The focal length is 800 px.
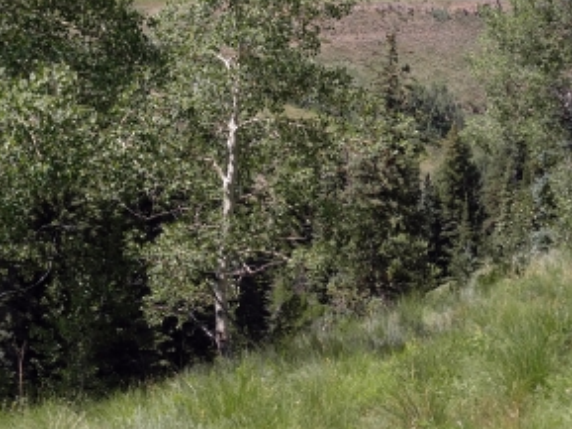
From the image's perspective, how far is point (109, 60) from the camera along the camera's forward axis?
42.3 feet

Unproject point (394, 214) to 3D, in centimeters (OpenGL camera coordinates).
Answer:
(636, -2, -4627)

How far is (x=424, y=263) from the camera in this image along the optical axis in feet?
162

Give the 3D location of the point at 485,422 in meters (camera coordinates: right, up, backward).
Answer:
(1.49, -1.55, -5.94)

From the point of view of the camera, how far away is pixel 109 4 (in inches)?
522

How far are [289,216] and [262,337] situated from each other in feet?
7.49

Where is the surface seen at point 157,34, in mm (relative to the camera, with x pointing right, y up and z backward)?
(-2238, 3265, -14913)

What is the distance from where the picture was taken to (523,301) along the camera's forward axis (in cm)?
1016

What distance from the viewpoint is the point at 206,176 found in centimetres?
1575

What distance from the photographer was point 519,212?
45.1 meters

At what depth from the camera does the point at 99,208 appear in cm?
2057

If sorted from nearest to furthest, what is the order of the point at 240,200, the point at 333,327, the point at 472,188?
the point at 333,327 < the point at 240,200 < the point at 472,188

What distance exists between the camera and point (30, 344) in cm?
2792

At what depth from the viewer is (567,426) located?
18.2 feet

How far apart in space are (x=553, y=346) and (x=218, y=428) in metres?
3.11

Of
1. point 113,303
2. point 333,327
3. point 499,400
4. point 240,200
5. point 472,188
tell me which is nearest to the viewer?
point 499,400

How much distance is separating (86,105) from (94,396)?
4.04 metres

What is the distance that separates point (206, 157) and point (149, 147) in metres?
2.35

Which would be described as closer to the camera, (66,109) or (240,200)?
(66,109)

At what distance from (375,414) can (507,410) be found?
44.5 inches

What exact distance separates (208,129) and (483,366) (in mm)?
9368

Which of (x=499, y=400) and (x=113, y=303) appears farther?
(x=113, y=303)

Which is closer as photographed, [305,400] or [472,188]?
[305,400]
